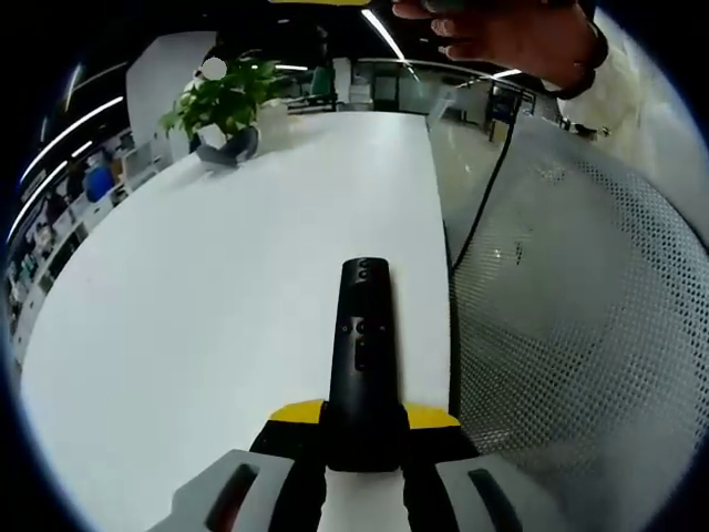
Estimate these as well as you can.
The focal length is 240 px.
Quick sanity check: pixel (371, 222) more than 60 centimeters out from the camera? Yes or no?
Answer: no
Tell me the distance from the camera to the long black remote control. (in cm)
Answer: ~12 centimeters
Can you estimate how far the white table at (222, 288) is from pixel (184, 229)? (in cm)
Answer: ~18 centimeters
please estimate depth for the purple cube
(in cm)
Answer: The camera can't see the purple cube from here.
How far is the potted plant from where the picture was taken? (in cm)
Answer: ~39 centimeters
